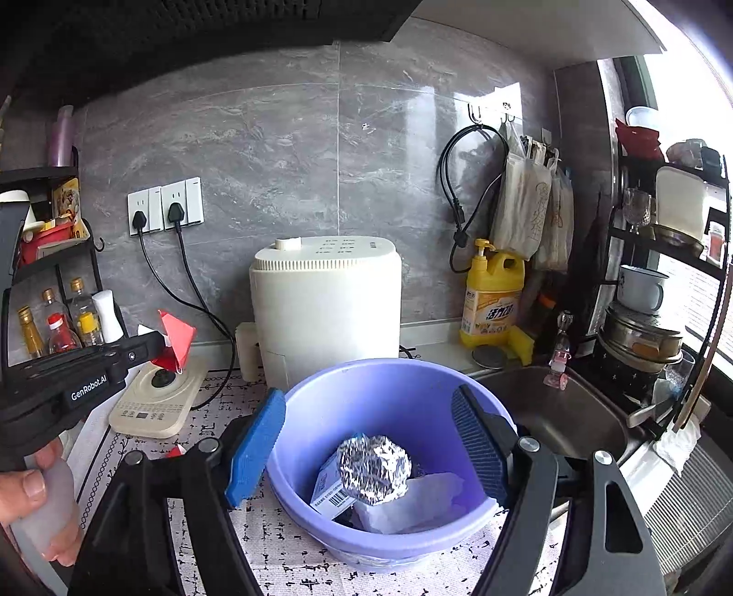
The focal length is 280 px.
what depth is the yellow detergent bottle at <493, 294> at
(Unit: centimetres) Digits only.
55.6

what depth is the sink at <559, 422> at
(Unit: centimetres) Digits only.
49.2

what depth is the purple bucket at <316, 394> at
(Unit: centimetres) Digits only.
25.8

